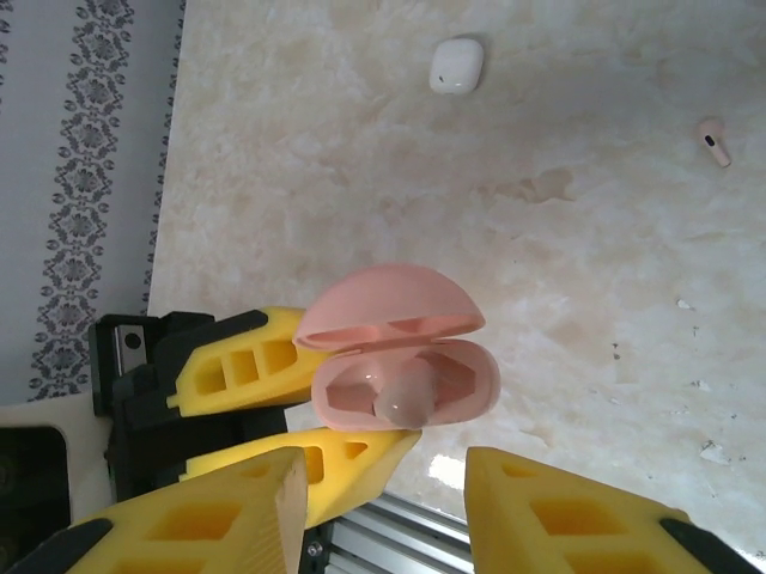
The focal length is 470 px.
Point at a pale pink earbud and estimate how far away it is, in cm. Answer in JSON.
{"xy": [711, 128], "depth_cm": 30.5}
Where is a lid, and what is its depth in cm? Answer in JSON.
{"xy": [384, 304], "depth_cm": 10.9}
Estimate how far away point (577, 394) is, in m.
0.346
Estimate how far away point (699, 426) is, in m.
0.305
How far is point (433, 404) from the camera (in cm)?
11.4
